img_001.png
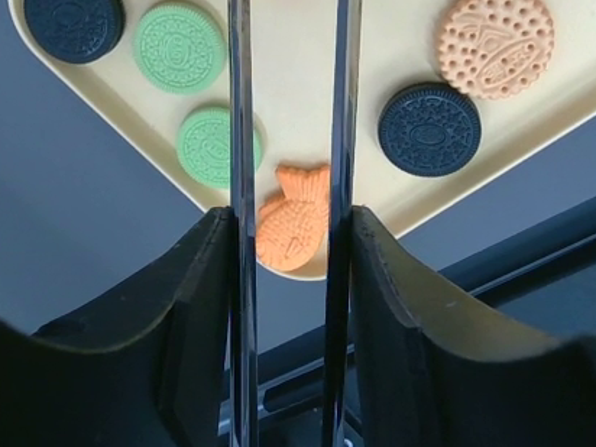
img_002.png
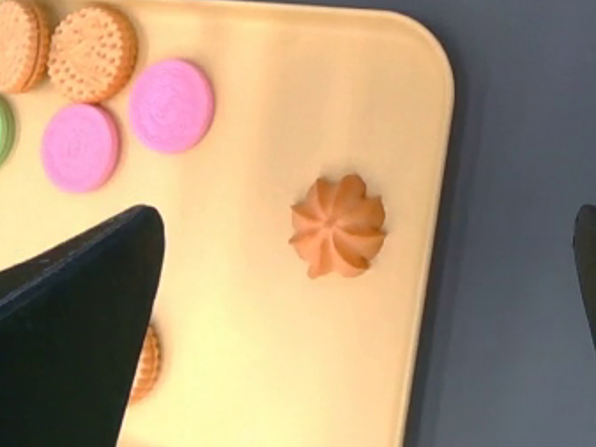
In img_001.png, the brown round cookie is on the right.
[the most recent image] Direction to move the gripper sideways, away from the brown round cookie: right.
